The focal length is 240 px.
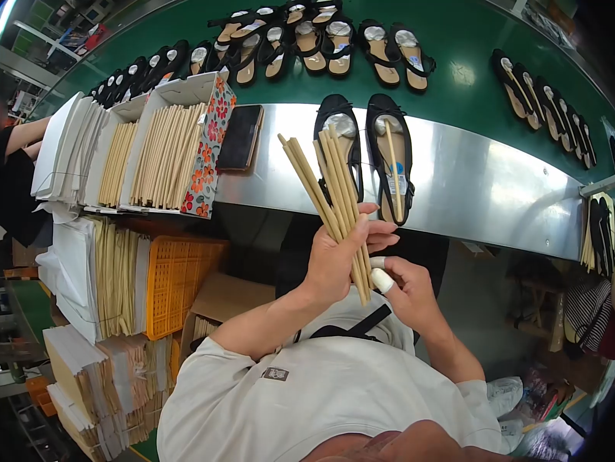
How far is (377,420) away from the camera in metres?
0.171

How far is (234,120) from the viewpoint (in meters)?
0.486

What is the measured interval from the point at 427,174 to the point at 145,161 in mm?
1491

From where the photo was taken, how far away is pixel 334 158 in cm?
28.5

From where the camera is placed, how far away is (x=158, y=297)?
2.419 ft

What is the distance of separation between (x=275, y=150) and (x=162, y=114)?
1.095 m

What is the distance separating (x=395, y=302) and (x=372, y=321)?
139 mm

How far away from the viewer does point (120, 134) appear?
0.502 metres

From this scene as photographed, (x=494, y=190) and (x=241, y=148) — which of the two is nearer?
(x=241, y=148)

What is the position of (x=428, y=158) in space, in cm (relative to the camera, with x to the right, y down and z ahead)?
(81.4, -47.2, 137.7)

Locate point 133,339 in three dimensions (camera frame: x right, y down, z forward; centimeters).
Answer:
(-67.5, 43.5, 67.0)

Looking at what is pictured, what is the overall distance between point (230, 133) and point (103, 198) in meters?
0.436

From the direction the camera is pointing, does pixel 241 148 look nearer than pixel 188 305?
Yes

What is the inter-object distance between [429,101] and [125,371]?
1361 mm

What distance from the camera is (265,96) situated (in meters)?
0.544

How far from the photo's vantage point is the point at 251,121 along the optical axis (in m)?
0.469

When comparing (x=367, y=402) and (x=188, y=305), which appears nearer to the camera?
(x=367, y=402)

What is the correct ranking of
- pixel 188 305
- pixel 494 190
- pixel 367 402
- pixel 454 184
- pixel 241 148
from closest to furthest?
1. pixel 367 402
2. pixel 241 148
3. pixel 188 305
4. pixel 494 190
5. pixel 454 184

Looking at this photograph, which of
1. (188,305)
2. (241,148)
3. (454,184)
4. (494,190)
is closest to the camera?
(241,148)

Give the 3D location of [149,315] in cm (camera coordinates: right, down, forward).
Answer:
(-57.3, 31.6, 68.9)

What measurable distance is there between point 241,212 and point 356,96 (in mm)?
897

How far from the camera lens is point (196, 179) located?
395mm

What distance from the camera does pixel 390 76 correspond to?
0.453 m
